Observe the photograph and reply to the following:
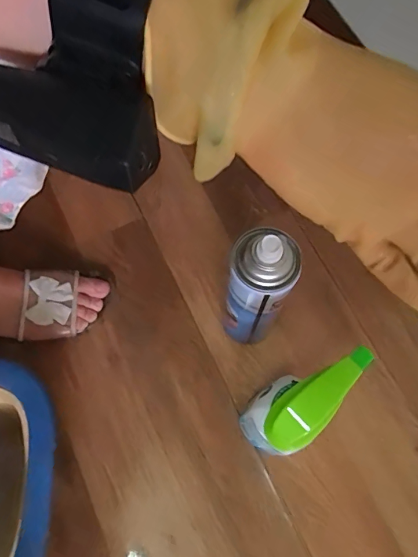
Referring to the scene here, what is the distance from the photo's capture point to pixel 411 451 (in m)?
0.491

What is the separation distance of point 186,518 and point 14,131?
1.446 feet

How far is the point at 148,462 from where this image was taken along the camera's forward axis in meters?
0.483

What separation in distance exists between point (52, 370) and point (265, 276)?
1.068 feet

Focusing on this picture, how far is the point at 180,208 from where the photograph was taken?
61.2 centimetres

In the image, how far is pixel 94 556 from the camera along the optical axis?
1.478 feet

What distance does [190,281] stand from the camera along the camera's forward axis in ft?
1.850

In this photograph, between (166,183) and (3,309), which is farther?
(166,183)

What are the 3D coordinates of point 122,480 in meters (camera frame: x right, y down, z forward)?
(-0.101, 0.236, 0.479)

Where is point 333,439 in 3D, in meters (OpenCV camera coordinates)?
(0.153, 0.199, 0.499)

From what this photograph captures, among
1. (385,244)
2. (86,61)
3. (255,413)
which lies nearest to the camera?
(86,61)

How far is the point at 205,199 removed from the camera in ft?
2.002

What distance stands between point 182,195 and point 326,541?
1.576 ft

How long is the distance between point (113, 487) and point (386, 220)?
1.434 ft

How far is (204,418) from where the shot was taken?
50.4 centimetres

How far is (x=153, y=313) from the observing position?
55.0 centimetres

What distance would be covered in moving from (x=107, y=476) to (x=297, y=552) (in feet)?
0.760

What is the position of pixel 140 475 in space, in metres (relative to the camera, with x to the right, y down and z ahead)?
(-0.080, 0.230, 0.479)

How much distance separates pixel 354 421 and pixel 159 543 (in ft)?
0.887

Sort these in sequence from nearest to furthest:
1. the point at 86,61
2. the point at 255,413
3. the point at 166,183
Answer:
the point at 86,61, the point at 255,413, the point at 166,183

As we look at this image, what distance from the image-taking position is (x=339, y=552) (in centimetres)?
44.4

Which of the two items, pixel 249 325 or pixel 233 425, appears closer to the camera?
pixel 249 325
